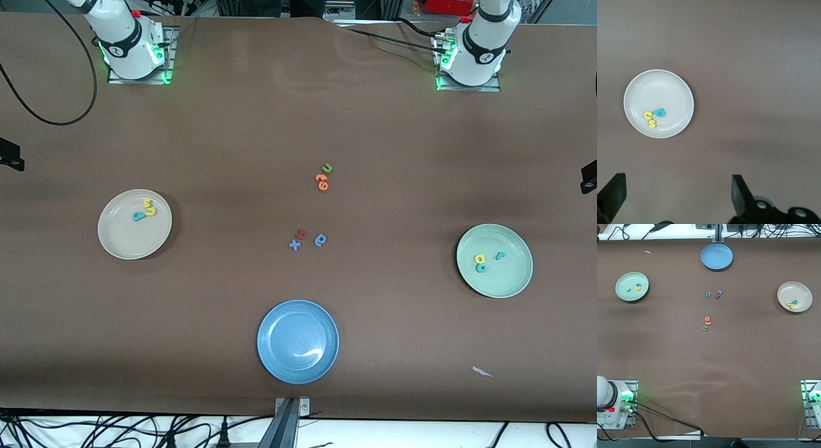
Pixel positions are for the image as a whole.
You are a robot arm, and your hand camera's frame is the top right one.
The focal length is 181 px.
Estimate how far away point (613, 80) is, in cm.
52.3
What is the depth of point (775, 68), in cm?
50.0
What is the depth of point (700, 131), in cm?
55.1
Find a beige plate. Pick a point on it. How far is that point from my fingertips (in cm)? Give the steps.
Where the fingertips would meet: at (680, 178), depth ≈ 16.4 cm
Beige plate: at (658, 103), depth ≈ 53.1 cm
Ahead = object depth - fingertip depth = 53.1 - 16.4 = 36.7 cm
Right of the fingertips ≈ -8.8 cm
Down from the fingertips ≈ -8.6 cm
Distance = sqrt(ahead^2 + right^2 + down^2) = sqrt(36.7^2 + (-8.8)^2 + (-8.6)^2) = 38.7 cm
